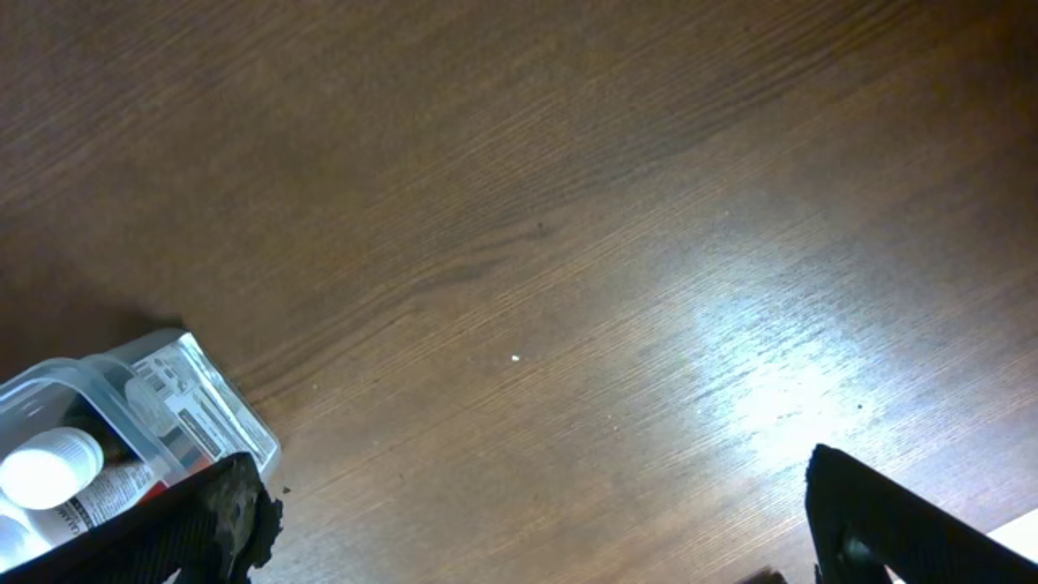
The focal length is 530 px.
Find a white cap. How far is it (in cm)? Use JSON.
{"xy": [52, 464], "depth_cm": 22.1}
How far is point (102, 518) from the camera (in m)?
0.248
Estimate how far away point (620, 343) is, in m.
0.348
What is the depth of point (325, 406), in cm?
34.5
